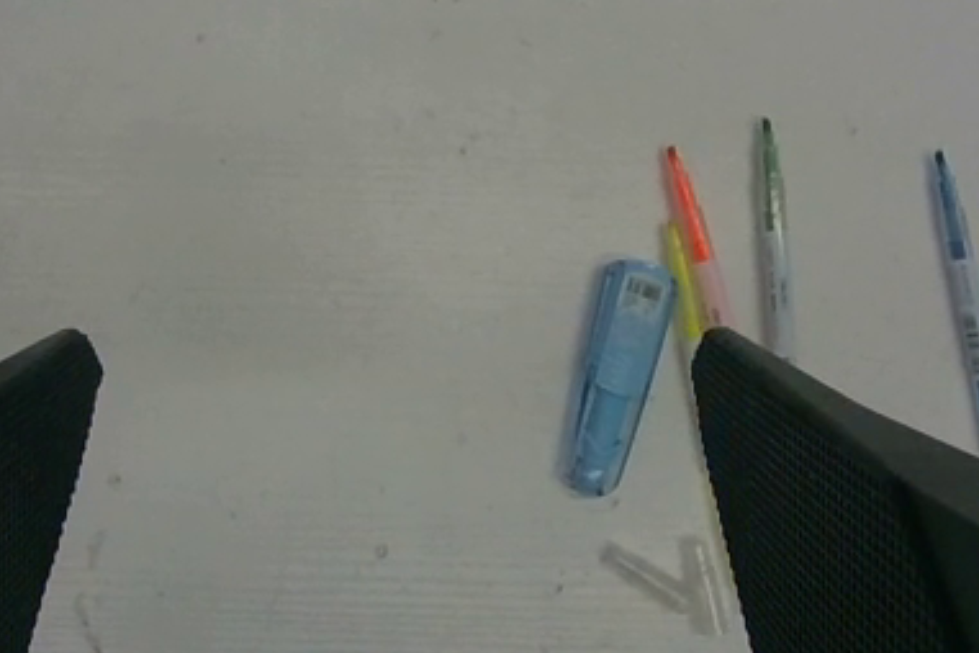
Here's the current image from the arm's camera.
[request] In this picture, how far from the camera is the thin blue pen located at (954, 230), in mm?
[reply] Roughly 401 mm from the viewpoint.
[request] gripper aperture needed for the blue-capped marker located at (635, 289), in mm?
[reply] Somewhere near 25 mm.
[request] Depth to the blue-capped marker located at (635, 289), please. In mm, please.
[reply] Depth: 360 mm.
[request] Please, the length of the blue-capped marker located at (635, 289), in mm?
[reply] It comes to about 85 mm.
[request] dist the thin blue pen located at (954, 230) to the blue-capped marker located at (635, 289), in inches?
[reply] The distance is about 5.7 in.
